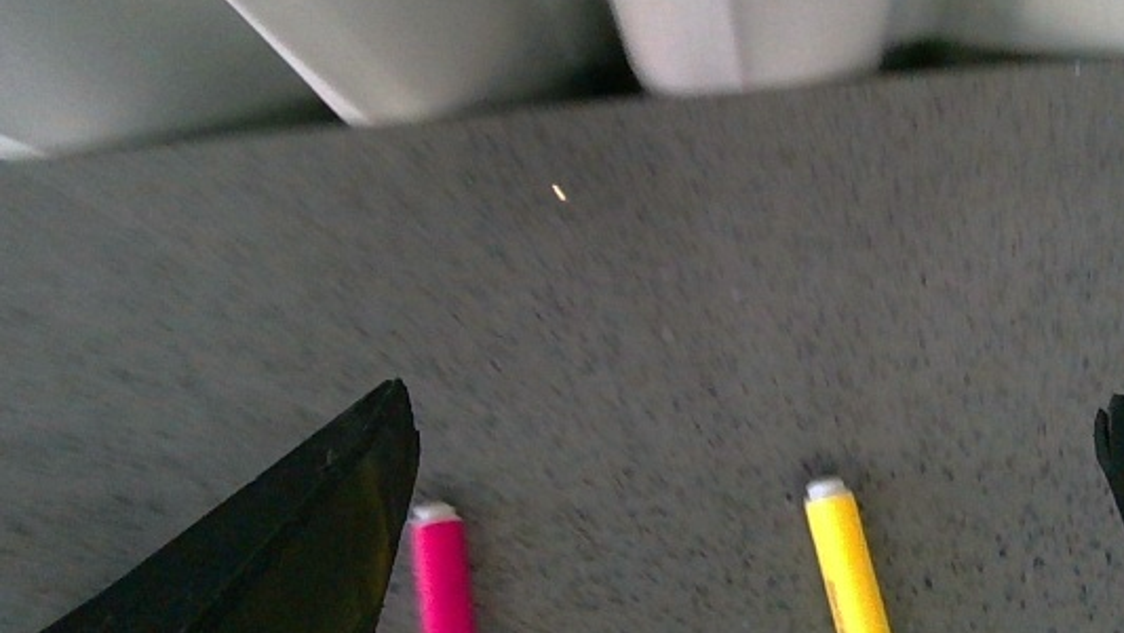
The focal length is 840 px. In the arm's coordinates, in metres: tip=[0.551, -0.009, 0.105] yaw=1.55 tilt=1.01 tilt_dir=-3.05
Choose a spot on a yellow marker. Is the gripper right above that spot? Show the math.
Yellow marker: at (853, 604)
Where the gripper would land: (797, 564)
Gap right in the picture ≈ 0.015 m
Gap up in the picture ≈ -0.013 m
Picture right, in the arm's axes = (cos(yaw), sin(yaw)) = (cos(1.55), sin(1.55)) = (0.021, 1.000)
Picture up, in the arm's axes = (-sin(yaw), cos(yaw)) = (-1.000, 0.021)
Move = gap right · picture right + gap up · picture up = 0.015 · (0.021, 1.000) + (-0.013) · (-1.000, 0.021) = (0.013, 0.015) m
New position = tip + move = (0.551, -0.009) + (0.013, 0.015) = (0.564, 0.006) m
Length of the move = √(0.013² + 0.015²) = 0.01985 m
Lined up (within 0.02 m)? 0.01985 < 0.02, so yes
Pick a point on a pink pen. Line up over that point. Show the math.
Pink pen: at (448, 612)
Where the gripper would land: (797, 564)
Gap right in the picture ≈ -0.112 m
Gap up in the picture ≈ -0.016 m
Picture right, in the arm's axes = (cos(yaw), sin(yaw)) = (cos(1.55), sin(1.55)) = (0.021, 1.000)
Picture up, in the arm's axes = (-sin(yaw), cos(yaw)) = (-1.000, 0.021)
Move = gap right · picture right + gap up · picture up = -0.112 · (0.021, 1.000) + (-0.016) · (-1.000, 0.021) = (0.014, -0.112) m
New position = tip + move = (0.551, -0.009) + (0.014, -0.112) = (0.565, -0.121) m
Length of the move = √(0.014² + (-0.112)²) = 0.113 m
Lined up to begin with (within 0.02 m)? 0.113 ≥ 0.02, so no
